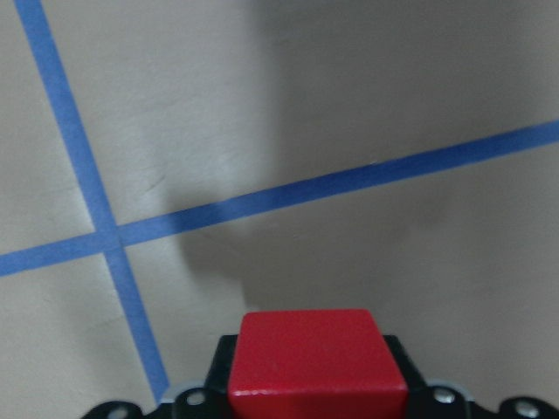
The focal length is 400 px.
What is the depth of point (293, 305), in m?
0.195
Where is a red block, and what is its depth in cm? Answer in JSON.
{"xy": [307, 364], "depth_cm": 11.2}
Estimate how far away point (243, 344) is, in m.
0.122
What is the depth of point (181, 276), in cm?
18.8
